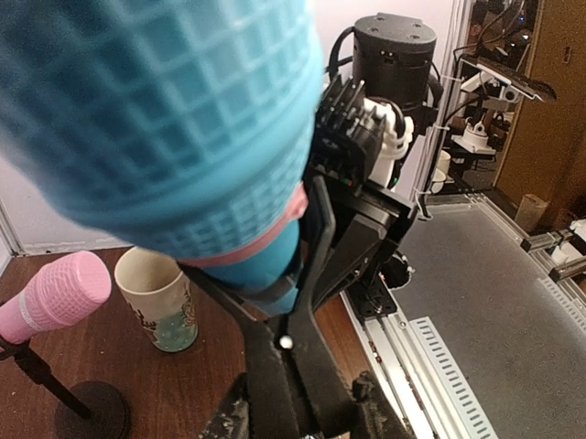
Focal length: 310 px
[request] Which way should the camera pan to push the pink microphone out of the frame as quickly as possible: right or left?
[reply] right
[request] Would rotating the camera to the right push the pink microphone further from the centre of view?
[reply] yes
